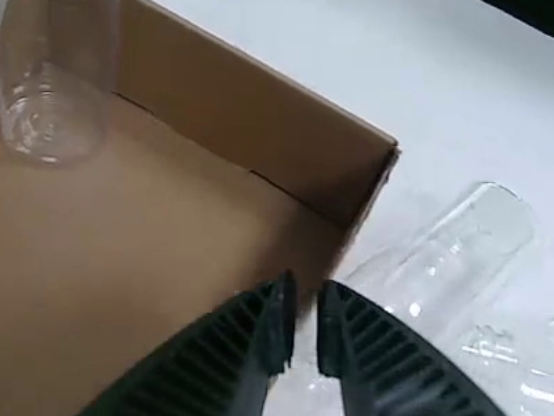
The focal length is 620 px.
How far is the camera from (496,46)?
38.4 cm

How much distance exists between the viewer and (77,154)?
24.6cm

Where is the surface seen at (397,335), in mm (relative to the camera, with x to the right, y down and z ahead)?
(22, 24, 114)

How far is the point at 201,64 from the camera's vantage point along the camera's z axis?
236mm

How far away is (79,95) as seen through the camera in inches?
9.34

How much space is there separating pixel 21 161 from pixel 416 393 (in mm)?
188

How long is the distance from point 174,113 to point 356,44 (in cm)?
13.4

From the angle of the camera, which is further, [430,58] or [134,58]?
[430,58]

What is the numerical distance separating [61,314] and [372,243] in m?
0.12

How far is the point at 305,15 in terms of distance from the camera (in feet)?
1.15

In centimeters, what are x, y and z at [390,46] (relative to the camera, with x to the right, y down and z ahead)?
(6.6, -9.4, 35.4)

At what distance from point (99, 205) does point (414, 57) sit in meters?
0.20

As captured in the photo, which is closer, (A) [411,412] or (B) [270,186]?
(A) [411,412]

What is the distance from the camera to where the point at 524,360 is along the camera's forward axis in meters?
0.24

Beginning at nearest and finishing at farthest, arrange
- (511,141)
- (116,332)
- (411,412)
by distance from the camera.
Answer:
(411,412) < (116,332) < (511,141)

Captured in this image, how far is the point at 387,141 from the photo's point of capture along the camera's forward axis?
0.22 meters

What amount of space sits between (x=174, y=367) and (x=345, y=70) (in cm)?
24.9

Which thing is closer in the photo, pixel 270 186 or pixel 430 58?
pixel 270 186

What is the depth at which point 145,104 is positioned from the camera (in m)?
0.26

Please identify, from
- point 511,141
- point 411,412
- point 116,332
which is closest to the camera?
point 411,412

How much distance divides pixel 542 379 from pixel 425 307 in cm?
5.3

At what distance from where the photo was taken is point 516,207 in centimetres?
29.3

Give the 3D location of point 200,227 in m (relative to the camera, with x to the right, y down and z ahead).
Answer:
(-0.029, 0.008, 0.239)
